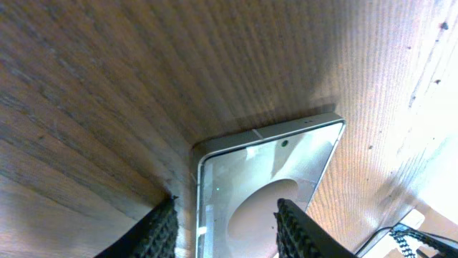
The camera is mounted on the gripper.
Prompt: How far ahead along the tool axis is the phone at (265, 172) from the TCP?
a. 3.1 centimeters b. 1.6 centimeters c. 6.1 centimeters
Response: b

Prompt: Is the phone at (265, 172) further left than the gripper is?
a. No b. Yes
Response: a

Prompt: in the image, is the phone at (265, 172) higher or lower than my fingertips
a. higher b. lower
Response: a

